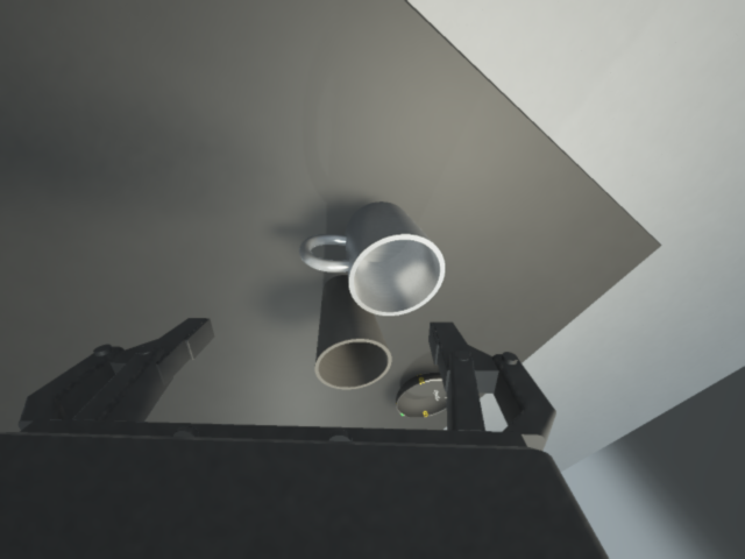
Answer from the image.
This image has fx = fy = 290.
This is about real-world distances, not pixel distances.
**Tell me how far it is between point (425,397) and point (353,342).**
Approximately 10.3 in.

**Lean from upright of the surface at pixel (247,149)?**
Approximately 90°.

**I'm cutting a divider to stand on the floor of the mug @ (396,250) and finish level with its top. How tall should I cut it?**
Approximately 3.1 in.

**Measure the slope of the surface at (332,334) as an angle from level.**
Approximately 84°.

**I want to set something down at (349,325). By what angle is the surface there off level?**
Approximately 84°.

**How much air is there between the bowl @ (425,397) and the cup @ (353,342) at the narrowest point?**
Approximately 6.6 in.

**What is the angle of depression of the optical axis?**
Approximately 53°.

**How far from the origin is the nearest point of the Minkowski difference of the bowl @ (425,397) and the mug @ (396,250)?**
Approximately 8.1 in.

